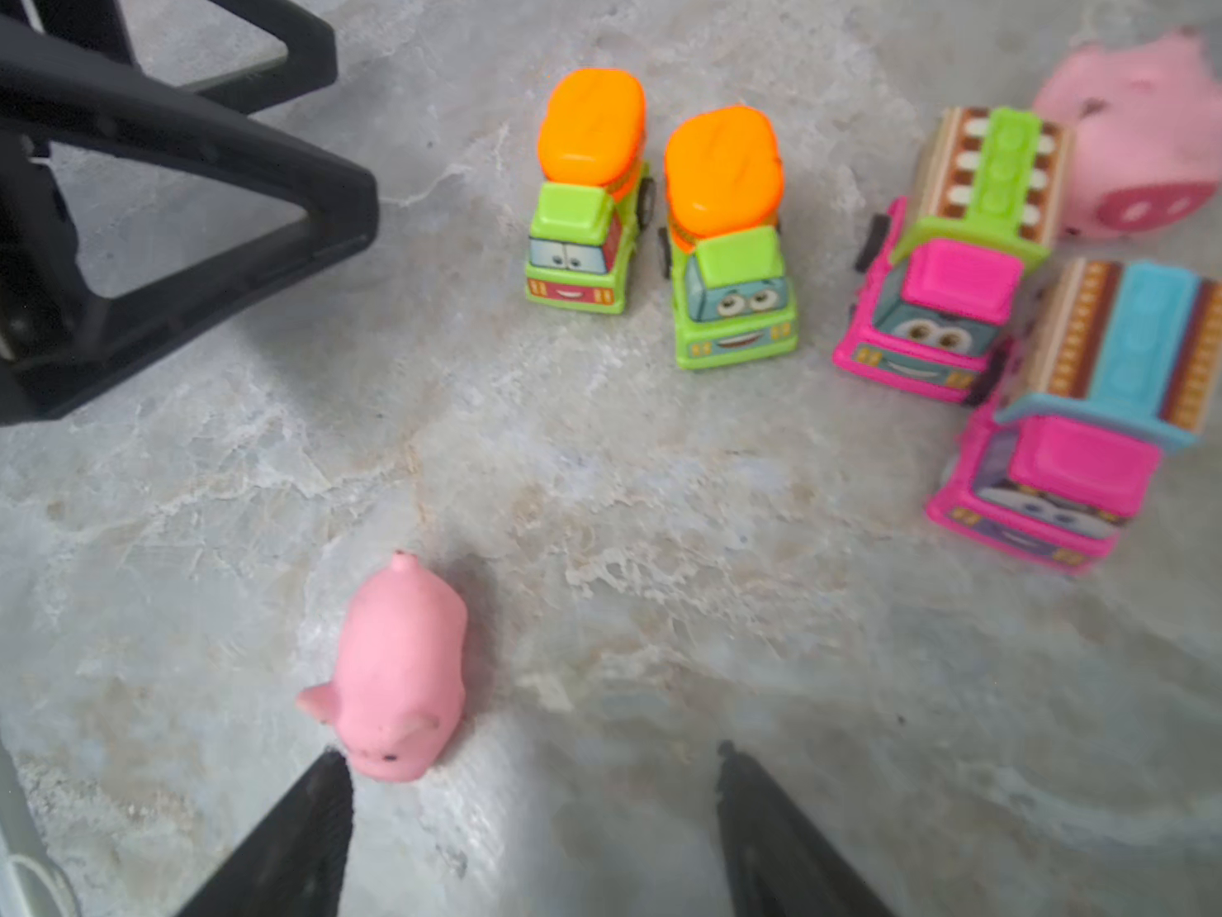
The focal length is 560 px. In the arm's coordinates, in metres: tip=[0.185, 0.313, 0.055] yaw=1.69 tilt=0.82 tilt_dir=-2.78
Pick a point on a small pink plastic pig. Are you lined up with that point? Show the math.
Small pink plastic pig: pixel (391, 700)
Going straight down, the gripper lands at: (573, 748)
Error right in the image ≈ -0.036 m
Error up in the image ≈ 0.011 m
Image right, in the arm's axes = (cos(yaw), sin(yaw)) = (cos(1.69), sin(1.69)) = (-0.119, 0.993)
Image up, in the arm's axes = (-sin(yaw), cos(yaw)) = (-0.993, -0.119)
Move = error right × image right + error up × image up = -0.036 × (-0.119, 0.993) + 0.011 × (-0.993, -0.119) = (-0.007, -0.037) m
New position = tip + move = (0.185, 0.313) + (-0.007, -0.037) = (0.178, 0.276) m
Distance to move = √((-0.007)² + (-0.037)²) = 0.038 m
Lined up (within 0.02 m)? 0.038 ≥ 0.02, so no
